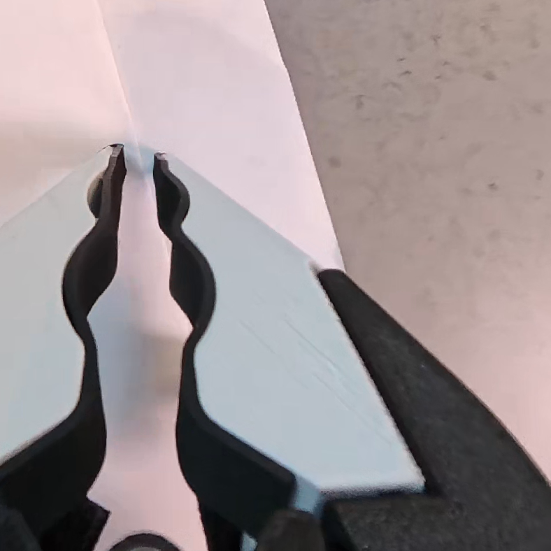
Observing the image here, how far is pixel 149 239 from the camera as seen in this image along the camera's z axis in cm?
15.0

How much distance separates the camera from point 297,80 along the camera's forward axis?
15.9 centimetres

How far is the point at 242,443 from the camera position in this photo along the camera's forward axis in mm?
71

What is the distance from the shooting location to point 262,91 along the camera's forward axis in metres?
0.156

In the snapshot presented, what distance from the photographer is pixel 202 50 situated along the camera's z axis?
151 millimetres

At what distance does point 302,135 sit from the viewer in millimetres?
160

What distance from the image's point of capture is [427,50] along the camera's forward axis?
16.8cm
